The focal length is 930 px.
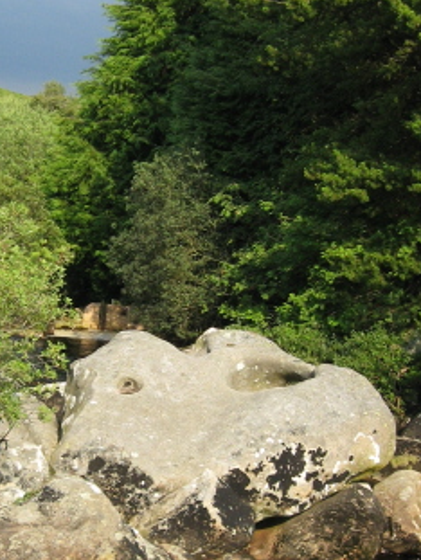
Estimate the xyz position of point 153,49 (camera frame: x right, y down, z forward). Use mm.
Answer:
(-3012, -12014, 49367)

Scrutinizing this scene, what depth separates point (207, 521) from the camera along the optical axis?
626 inches

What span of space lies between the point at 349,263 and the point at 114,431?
38.3ft

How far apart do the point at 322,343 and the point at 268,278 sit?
17.0 feet

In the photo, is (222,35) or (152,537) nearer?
(152,537)

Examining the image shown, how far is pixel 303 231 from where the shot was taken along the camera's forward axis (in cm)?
2919

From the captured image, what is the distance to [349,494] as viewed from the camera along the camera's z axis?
16613 millimetres

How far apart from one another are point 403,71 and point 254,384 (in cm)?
1194

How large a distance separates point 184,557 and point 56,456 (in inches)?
129

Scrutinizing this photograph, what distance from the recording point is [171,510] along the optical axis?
15939mm

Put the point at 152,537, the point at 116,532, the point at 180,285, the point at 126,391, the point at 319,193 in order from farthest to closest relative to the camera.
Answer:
the point at 180,285, the point at 319,193, the point at 126,391, the point at 152,537, the point at 116,532

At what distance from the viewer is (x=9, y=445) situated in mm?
15966

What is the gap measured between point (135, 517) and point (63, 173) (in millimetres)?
42110

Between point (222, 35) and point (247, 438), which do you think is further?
point (222, 35)

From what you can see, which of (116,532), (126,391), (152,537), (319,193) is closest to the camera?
(116,532)

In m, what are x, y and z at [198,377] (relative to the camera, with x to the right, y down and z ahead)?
(-0.25, 2.05, 19.64)

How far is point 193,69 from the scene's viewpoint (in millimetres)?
39452

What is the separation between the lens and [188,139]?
39508 millimetres

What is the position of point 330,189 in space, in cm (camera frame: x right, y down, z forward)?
(330, -248, 2655)

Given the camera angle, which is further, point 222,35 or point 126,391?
point 222,35

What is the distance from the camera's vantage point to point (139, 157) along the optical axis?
5028cm

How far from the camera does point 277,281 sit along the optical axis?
31.4m

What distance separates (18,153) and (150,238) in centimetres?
3008
